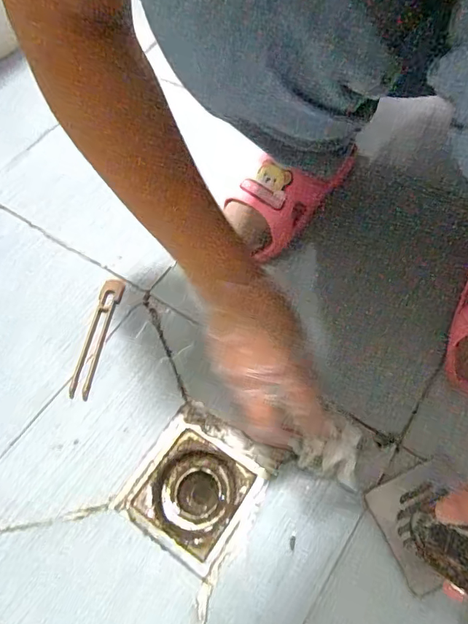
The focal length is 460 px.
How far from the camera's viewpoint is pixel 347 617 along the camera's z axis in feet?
1.157

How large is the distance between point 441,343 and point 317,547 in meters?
0.216

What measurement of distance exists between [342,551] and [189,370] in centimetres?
21.3

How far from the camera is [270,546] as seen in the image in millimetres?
386

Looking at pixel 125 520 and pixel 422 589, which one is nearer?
pixel 422 589

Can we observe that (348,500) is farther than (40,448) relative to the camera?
No

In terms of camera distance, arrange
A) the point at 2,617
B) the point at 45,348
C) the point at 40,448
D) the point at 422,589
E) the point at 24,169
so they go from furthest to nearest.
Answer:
the point at 24,169, the point at 45,348, the point at 40,448, the point at 2,617, the point at 422,589

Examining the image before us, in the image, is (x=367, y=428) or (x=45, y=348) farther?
(x=45, y=348)

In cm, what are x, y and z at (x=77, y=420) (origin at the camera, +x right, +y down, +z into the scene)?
(-15.1, 10.5, 46.0)

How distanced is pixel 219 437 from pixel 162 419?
0.058 m

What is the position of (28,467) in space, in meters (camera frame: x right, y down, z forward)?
(-0.190, 0.145, 0.443)

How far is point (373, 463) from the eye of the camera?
16.06 inches

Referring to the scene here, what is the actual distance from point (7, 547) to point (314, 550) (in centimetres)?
26.4

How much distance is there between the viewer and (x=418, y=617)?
342 mm

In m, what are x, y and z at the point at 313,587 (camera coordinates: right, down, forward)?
(0.064, 0.220, 0.367)

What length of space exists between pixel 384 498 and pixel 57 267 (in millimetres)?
432

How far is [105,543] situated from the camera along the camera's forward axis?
1.326 feet

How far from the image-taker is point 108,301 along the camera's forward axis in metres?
0.519

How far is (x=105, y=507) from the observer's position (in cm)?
41.8

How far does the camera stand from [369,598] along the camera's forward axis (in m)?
0.355

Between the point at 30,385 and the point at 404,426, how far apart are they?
370 mm

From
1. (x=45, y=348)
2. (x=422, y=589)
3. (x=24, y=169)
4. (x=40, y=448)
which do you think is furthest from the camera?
(x=24, y=169)

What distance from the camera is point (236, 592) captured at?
0.372m
